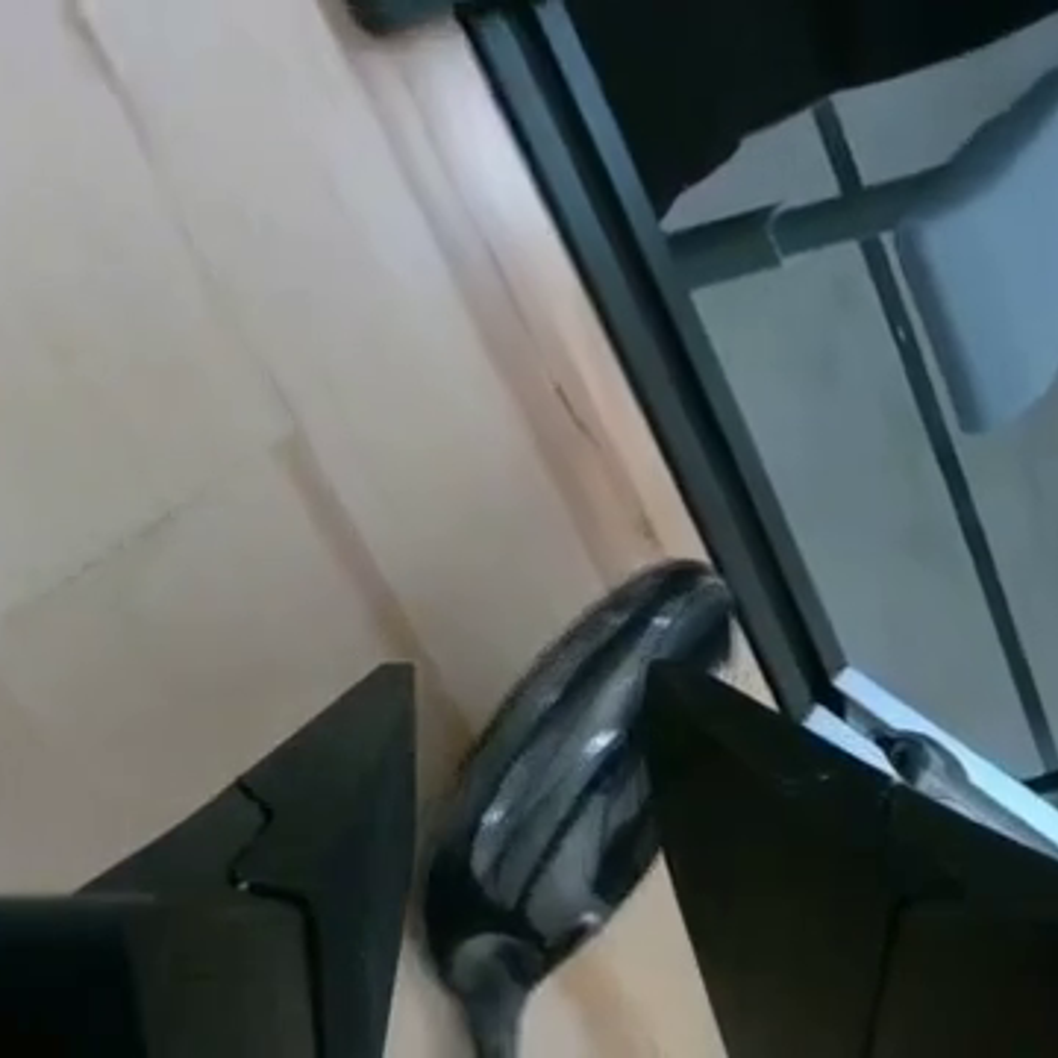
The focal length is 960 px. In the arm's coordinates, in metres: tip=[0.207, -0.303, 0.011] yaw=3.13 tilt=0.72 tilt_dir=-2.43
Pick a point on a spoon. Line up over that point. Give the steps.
Spoon: pixel (577, 771)
Where the gripper would land: (496, 699)
Error right in the image ≈ 0.009 m
Error up in the image ≈ -0.009 m
Image right, in the arm's axes = (cos(yaw), sin(yaw)) = (cos(3.13), sin(3.13)) = (-1.000, 0.012)
Image up, in the arm's axes = (-sin(yaw), cos(yaw)) = (-0.012, -1.000)
Move = error right * image right + error up * image up = 0.009 * (-1.000, 0.012) + (-0.009) * (-0.012, -1.000) = (-0.009, 0.009) m
Goal = tip + move = (0.207, -0.303) + (-0.009, 0.009) = (0.198, -0.294) m
Length of the move = sqrt((-0.009)^2 + 0.009^2) = 0.013 m
Already lined up (within 0.02 m)? 0.013 < 0.02, so yes
